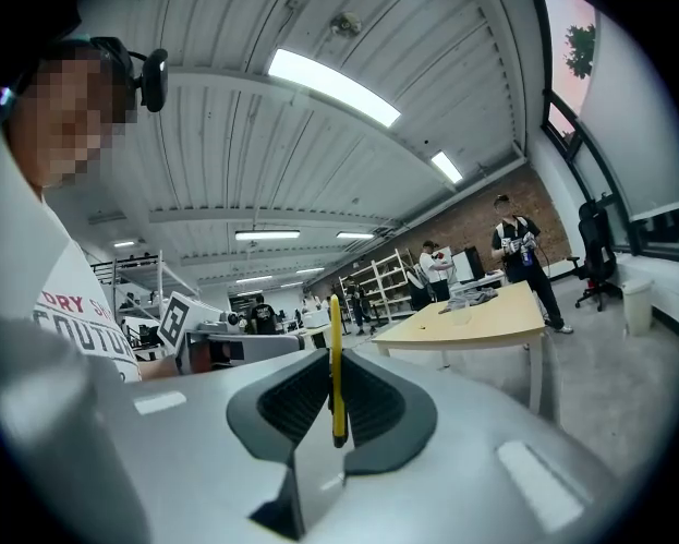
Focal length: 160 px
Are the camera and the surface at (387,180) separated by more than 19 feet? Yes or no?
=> no
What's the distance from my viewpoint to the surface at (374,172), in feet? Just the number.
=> 8.4
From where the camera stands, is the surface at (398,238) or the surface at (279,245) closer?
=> surface at (279,245)
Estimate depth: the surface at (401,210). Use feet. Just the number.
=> 14.1
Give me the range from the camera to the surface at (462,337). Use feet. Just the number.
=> 2.2
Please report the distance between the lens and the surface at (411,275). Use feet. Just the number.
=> 9.7
